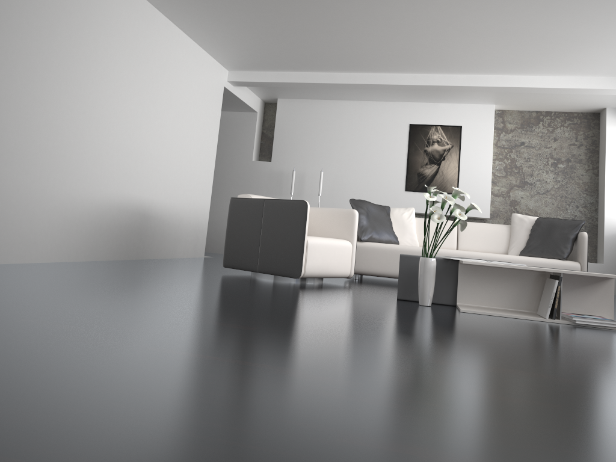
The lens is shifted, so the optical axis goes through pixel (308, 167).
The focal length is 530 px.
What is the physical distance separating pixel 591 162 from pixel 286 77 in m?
4.43

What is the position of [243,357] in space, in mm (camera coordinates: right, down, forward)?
(-193, 565, 1578)

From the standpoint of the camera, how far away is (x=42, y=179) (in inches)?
155

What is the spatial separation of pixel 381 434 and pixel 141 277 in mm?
2887

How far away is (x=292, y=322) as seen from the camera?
2288 mm

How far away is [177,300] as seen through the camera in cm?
264

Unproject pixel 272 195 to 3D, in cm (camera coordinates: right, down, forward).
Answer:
(-54, 43, 815)

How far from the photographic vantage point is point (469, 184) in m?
7.51

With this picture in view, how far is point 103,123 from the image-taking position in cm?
459

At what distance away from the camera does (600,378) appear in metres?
1.74

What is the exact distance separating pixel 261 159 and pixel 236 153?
1.43 feet

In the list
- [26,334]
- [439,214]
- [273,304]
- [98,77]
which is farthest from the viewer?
[98,77]

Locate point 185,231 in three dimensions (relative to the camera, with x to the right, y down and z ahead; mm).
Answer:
(-1439, 758, 6225)

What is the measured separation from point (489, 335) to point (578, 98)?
5507mm

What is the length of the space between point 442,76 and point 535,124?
210 centimetres

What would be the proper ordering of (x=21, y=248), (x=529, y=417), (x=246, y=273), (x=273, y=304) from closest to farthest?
(x=529, y=417), (x=273, y=304), (x=21, y=248), (x=246, y=273)

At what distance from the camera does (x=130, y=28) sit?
4898mm

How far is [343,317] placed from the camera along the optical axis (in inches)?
102

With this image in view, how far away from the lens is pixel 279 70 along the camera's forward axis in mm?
6949

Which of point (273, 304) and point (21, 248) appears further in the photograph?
point (21, 248)

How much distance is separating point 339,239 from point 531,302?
1.62 metres

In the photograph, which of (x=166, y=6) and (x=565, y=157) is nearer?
(x=166, y=6)

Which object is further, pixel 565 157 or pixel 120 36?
pixel 565 157
